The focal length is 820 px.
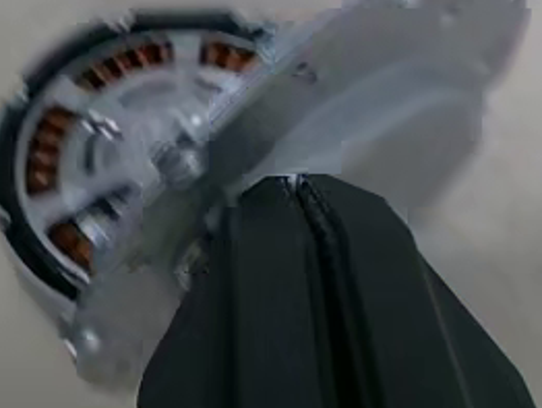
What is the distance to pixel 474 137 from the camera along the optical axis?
0.131 meters

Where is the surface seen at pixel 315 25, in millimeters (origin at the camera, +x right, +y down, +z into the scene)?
(5, -22, 99)

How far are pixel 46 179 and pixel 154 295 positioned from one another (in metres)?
0.087

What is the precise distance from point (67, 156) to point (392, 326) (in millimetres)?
128

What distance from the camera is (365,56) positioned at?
105 mm

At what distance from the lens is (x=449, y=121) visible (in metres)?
0.120

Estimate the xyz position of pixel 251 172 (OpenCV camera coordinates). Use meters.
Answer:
(-0.002, -0.004, 0.098)

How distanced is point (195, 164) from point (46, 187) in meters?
0.095

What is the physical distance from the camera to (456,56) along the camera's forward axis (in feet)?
0.377

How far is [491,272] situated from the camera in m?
0.207

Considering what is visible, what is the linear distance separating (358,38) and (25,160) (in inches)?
4.06

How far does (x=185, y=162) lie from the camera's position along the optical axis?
0.092 m

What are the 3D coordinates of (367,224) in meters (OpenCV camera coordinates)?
(0.009, 0.002, 0.080)

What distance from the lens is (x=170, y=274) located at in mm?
101

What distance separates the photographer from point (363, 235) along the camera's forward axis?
3.06 inches

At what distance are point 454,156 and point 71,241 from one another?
0.276 feet

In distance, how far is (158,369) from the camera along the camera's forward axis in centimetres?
6.8
